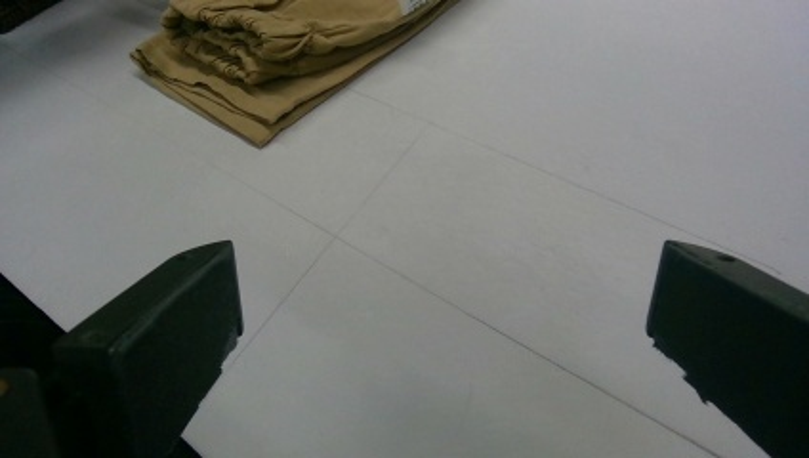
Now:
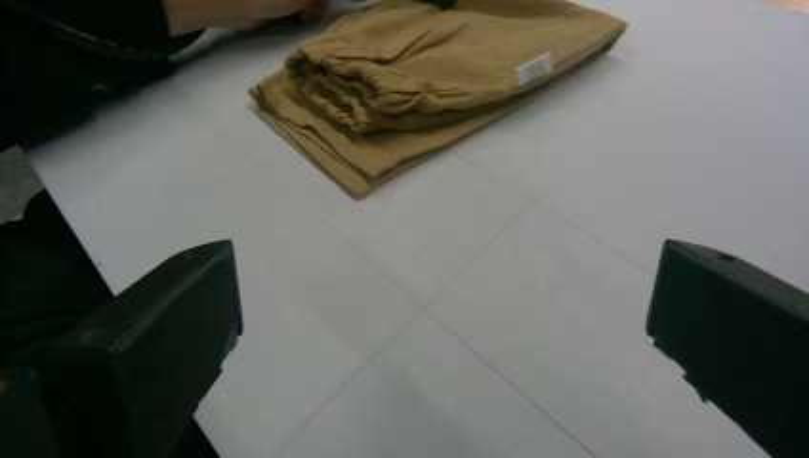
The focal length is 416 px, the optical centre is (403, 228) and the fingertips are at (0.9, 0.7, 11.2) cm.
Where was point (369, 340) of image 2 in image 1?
[286, 275]
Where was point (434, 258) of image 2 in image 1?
[341, 190]
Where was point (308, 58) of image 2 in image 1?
[183, 15]
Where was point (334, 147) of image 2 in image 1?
[230, 100]
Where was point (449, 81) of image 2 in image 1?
[336, 19]
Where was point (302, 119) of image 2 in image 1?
[192, 77]
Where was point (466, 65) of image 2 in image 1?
[352, 2]
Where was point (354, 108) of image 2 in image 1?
[242, 58]
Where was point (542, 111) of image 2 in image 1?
[432, 39]
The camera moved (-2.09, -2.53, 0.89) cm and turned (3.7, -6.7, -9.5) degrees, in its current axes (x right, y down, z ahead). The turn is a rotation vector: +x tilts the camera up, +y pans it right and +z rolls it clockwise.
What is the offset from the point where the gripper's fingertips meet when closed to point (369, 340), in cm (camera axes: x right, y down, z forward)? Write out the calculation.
Match in image 1: (286, 275)
Lens distortion: small
Corrected for the turn = (286, 275) rotated by (-3.7, 6.7, 9.5) degrees = (328, 285)
Parallax in y = 285 - 340 = -55 px
Pixels from centre = 285 - 228 = 57 px
Depth = (focal length * move down - pixels from centre * move ahead) / parallax = (416 * (-2.53) - 57 * 0.89) / (-55) = (-1052.48 - 50.73) / (-55) = -1103.21 / (-55) = 20.1 cm
Right of the camera = (x - centre x) * depth / focal length = (369 - 403) * 20.1 / 416 = -1.6 cm
Down from the camera = (y - centre y) * depth / focal length = (340 - 228) * 20.1 / 416 = 5.4 cm
Offset = (right, down, depth) - fingertips = (-1.6, 5.4, 20.1) - (0.9, 0.7, 11.2) = (-2.5, 4.7, 8.9) cm
Between the fingers? no
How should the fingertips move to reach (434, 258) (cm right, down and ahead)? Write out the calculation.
Match in image 1: (341, 190)
Lens distortion: small
Corrected for the turn = (341, 190) rotated by (-3.7, 6.7, 9.5) degrees = (395, 212)
Parallax in y = 212 - 258 = -46 px
Pixels from centre = 212 - 228 = -16 px
Depth = (focal length * move down - pixels from centre * move ahead) / parallax = (416 * (-2.53) - (-16) * 0.89) / (-46) = (-1052.48 - (-14.24)) / (-46) = -1038.24 / (-46) = 22.6 cm
Right of the camera = (x - centre x) * depth / focal length = (434 - 403) * 22.6 / 416 = 1.7 cm
Down from the camera = (y - centre y) * depth / focal length = (258 - 228) * 22.6 / 416 = 1.6 cm
Offset = (right, down, depth) - fingertips = (1.7, 1.6, 22.6) - (0.9, 0.7, 11.2) = (0.8, 0.9, 11.4) cm
Between the fingers? no
